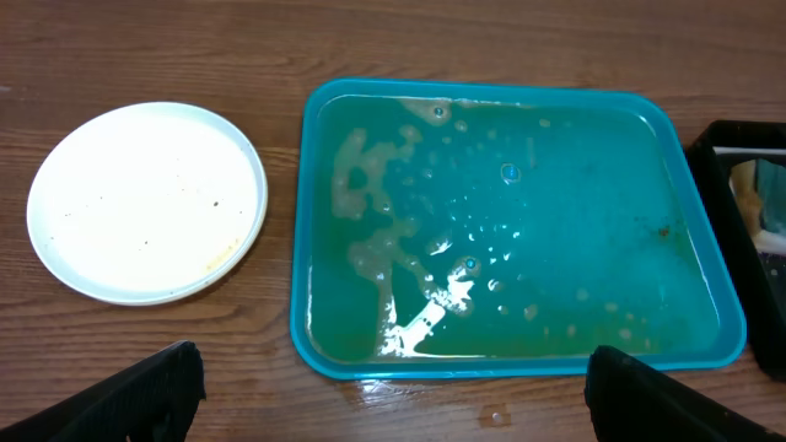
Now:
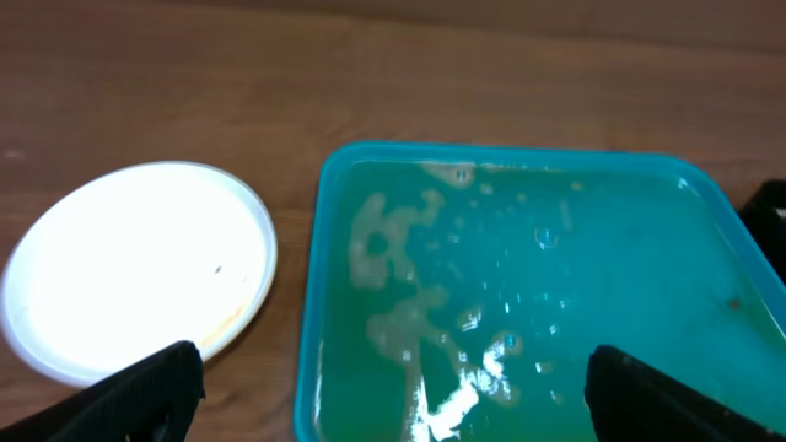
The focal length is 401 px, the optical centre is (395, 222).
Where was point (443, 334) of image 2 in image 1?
[413, 258]
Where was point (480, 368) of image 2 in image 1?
[442, 286]
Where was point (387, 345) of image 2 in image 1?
[364, 268]
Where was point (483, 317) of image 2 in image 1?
[449, 244]
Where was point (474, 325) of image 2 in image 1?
[441, 251]
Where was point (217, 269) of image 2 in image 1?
[215, 203]
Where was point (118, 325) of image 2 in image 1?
[134, 253]
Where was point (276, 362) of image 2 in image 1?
[273, 282]
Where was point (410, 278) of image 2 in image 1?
[387, 210]
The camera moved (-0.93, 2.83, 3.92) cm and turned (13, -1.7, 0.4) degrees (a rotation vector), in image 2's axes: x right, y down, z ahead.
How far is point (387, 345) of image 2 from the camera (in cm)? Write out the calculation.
Match in image 1: (364, 268)
Lens distortion: small
Corrected for the turn = (364, 268) rotated by (-13, 1.7, -0.4) degrees = (375, 364)
Disparity in y = 364 - 345 = 19 px
Pixels from centre = 364 - 222 = 142 px
Depth = (focal length × move down - pixels from centre × move ahead) / disparity = (401 × 2.83 - 142 × 3.92) / 19 = (1134.83 - 556.64) / 19 = 578.19 / 19 = 30.4 cm
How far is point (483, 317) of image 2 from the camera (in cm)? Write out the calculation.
Match in image 1: (449, 244)
Lens distortion: small
Corrected for the turn = (449, 244) rotated by (-13, 1.7, -0.4) degrees = (464, 338)
Disparity in y = 338 - 317 = 21 px
Pixels from centre = 338 - 222 = 116 px
Depth = (focal length × move down - pixels from centre × move ahead) / disparity = (401 × 2.83 - 116 × 3.92) / 21 = (1134.83 - 454.72) / 21 = 680.11 / 21 = 32.4 cm
